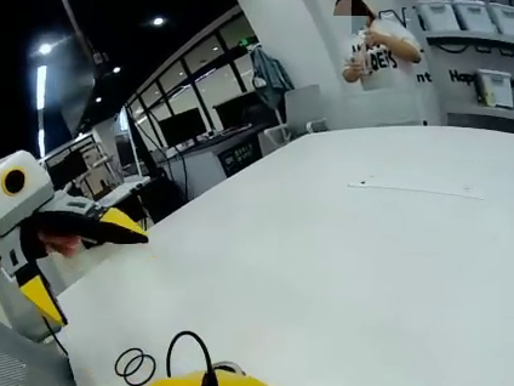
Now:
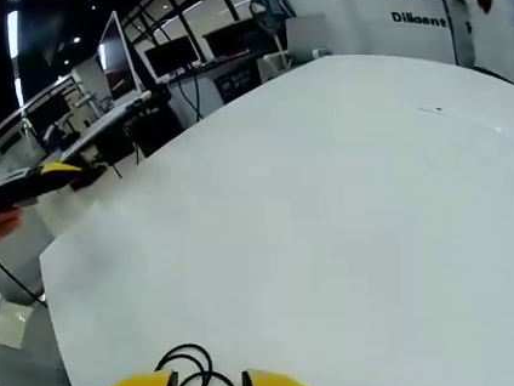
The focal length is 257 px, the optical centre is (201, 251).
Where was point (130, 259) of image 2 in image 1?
[120, 299]
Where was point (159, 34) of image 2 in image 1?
[174, 102]
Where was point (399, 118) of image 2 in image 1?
[323, 198]
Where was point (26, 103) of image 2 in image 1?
[46, 155]
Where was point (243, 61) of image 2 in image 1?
[245, 135]
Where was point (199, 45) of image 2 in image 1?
[209, 116]
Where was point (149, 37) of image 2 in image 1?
[165, 103]
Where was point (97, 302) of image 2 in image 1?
[96, 323]
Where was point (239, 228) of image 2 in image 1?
[182, 284]
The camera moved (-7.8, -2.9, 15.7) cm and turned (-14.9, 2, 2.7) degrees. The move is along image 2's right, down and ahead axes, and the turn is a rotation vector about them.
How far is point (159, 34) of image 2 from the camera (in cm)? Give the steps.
In image 1: (174, 102)
Lens distortion: too large to triangulate
Estimated depth ≈ 333.5 cm
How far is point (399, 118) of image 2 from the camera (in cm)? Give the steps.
In image 1: (323, 198)
Lens distortion: too large to triangulate
Estimated depth ≈ 25.1 cm
